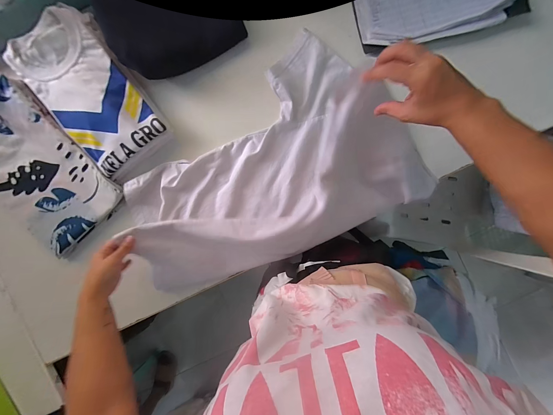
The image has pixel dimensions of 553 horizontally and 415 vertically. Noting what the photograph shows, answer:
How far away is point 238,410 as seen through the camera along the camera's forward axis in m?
0.17

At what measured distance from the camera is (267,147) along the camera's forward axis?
0.52 metres

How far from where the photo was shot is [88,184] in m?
0.52

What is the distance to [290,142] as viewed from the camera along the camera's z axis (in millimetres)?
521

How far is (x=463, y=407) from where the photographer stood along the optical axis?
13.4cm

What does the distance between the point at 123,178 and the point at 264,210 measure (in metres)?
0.33

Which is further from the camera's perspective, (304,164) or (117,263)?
(304,164)

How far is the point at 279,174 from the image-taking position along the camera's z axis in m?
0.52

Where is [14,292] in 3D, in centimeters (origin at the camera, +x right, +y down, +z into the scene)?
(-61.3, 20.0, 54.8)

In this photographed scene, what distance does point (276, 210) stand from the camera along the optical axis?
20.43 inches

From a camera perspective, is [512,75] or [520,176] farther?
[512,75]

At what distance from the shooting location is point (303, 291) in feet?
1.08

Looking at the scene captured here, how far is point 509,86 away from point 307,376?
2.423 feet

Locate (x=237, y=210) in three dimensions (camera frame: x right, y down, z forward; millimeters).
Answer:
(-86, 6, 523)

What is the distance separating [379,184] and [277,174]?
212 millimetres

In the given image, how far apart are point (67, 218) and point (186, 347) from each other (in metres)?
1.03

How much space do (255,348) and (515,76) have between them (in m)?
0.76

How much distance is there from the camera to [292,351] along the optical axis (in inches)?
8.30

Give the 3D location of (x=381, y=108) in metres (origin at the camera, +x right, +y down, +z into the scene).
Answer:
(0.145, -0.137, 0.324)

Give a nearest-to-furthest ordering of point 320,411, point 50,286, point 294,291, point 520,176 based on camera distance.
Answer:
point 320,411, point 520,176, point 294,291, point 50,286

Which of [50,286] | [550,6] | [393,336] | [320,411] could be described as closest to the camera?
[320,411]

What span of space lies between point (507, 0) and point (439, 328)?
0.76 m

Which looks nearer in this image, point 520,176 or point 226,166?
point 520,176
